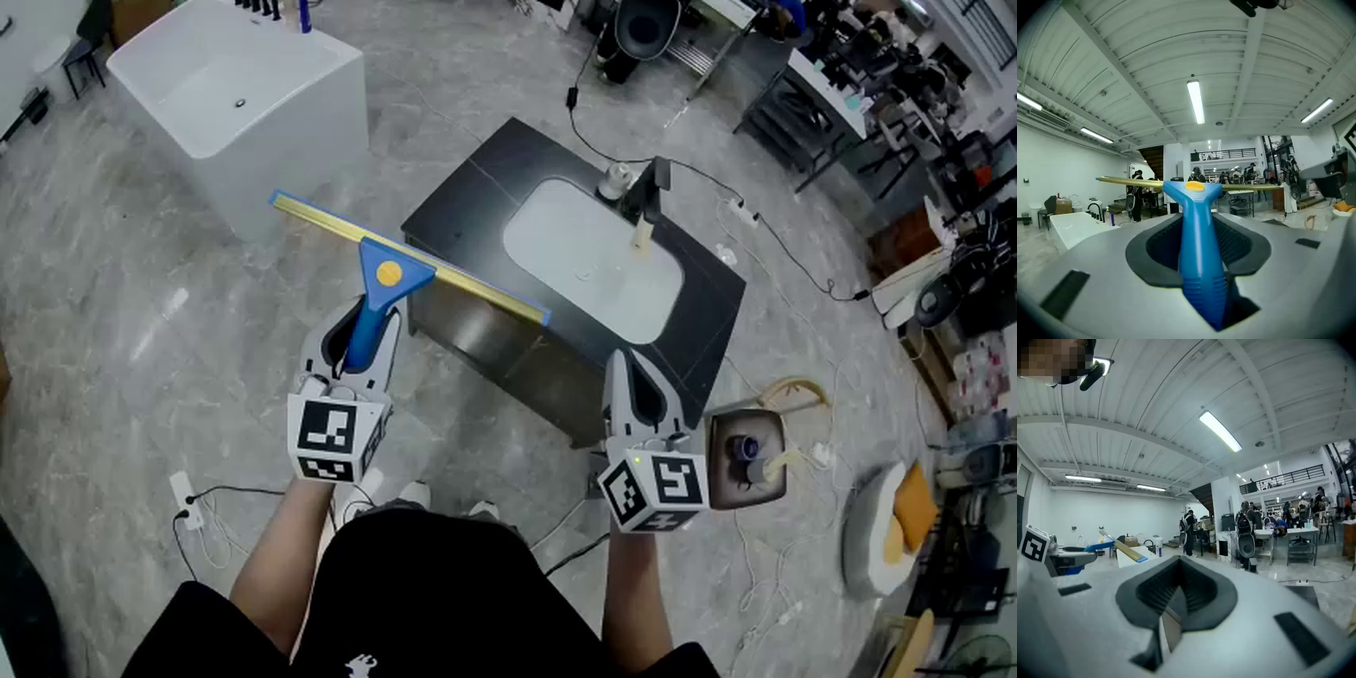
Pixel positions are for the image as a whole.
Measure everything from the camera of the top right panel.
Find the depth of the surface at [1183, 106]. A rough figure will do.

around 210 cm

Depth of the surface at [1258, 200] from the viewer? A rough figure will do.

around 285 cm

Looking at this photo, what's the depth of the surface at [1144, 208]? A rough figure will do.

around 331 cm

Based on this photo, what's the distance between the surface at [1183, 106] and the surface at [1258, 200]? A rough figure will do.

around 368 cm

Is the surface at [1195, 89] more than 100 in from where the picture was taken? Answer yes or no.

no

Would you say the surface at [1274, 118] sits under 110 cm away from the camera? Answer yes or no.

no

